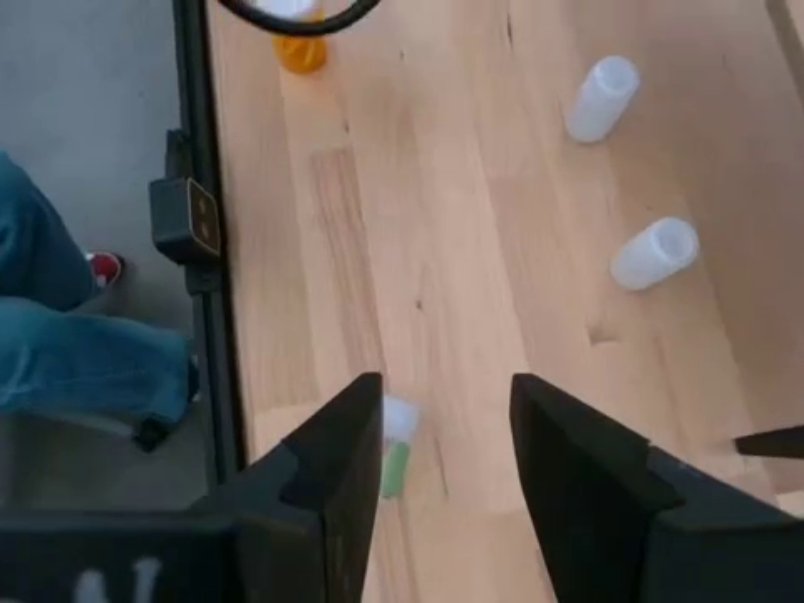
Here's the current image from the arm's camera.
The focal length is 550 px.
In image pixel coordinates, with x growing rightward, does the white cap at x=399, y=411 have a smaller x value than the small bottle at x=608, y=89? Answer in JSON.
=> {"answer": "yes"}
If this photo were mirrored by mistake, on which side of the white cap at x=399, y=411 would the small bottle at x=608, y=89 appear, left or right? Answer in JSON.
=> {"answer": "left"}
